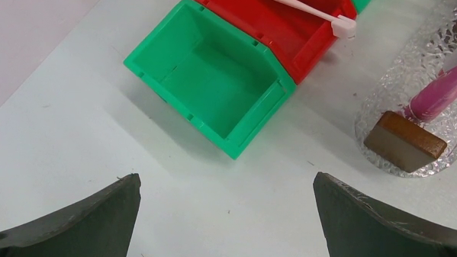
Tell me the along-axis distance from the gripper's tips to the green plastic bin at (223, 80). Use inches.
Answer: 10 inches
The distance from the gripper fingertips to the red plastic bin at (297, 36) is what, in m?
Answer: 0.33 metres
